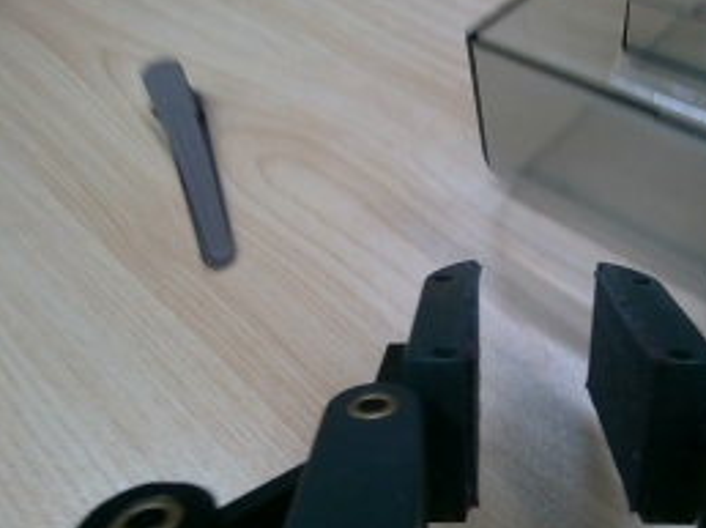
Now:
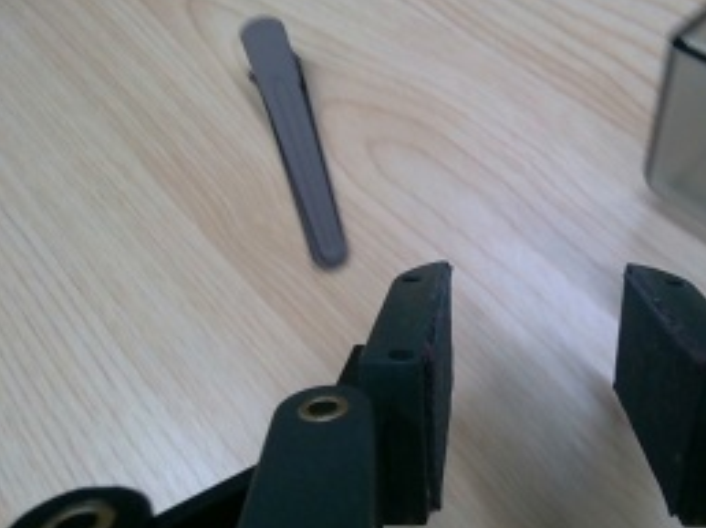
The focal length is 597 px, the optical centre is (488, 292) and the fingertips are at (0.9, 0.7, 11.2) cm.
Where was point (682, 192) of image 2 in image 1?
[531, 179]
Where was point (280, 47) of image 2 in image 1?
[179, 85]
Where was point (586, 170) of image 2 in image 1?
[450, 167]
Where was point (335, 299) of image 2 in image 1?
[223, 294]
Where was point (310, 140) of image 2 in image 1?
[205, 161]
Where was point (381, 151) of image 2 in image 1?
[270, 166]
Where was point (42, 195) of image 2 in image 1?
out of view
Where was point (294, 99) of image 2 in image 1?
[190, 127]
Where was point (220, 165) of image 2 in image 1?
[124, 189]
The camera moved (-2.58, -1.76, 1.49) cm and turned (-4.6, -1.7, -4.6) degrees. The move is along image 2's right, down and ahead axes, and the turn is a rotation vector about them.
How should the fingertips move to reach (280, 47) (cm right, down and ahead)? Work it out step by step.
Match in image 1: (179, 85)
Lens distortion: small
Without the rotation = (179, 85) rotated by (4.6, 1.7, 4.6) degrees = (211, 9)
Parallax in x = 211 - 280 = -69 px
Pixels from centre = 211 - 488 = -277 px
Depth = (focal length × move right - pixels from centre × move ahead) / parallax = (597 × (-2.58) - (-277) × 1.49) / (-69) = (-1540.26 - (-412.73)) / (-69) = -1127.53 / (-69) = 16.3 cm
Right of the camera = (x - centre x) × depth / focal length = (280 - 488) × 16.3 / 597 = -5.7 cm
Down from the camera = (y - centre y) × depth / focal length = (47 - 292) × 16.3 / 597 = -6.7 cm
From the fingertips = (right, down, depth) - fingertips = (-5.7, -6.7, 16.3) - (0.9, 0.7, 11.2) = (-6.6, -7.4, 5.1) cm
Between the fingers? no
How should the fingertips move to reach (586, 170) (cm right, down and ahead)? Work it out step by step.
Match in image 1: (450, 167)
Lens distortion: small
Without the rotation = (450, 167) rotated by (4.6, 1.7, 4.6) degrees = (479, 114)
Parallax in x = 479 - 586 = -107 px
Pixels from centre = 479 - 488 = -9 px
Depth = (focal length × move right - pixels from centre × move ahead) / parallax = (597 × (-2.58) - (-9) × 1.49) / (-107) = (-1540.26 - (-13.41)) / (-107) = -1526.85 / (-107) = 14.3 cm
Right of the camera = (x - centre x) × depth / focal length = (586 - 488) × 14.3 / 597 = 2.3 cm
Down from the camera = (y - centre y) × depth / focal length = (170 - 292) × 14.3 / 597 = -2.9 cm
From the fingertips = (right, down, depth) - fingertips = (2.3, -2.9, 14.3) - (0.9, 0.7, 11.2) = (1.4, -3.6, 3.1) cm
Between the fingers? no
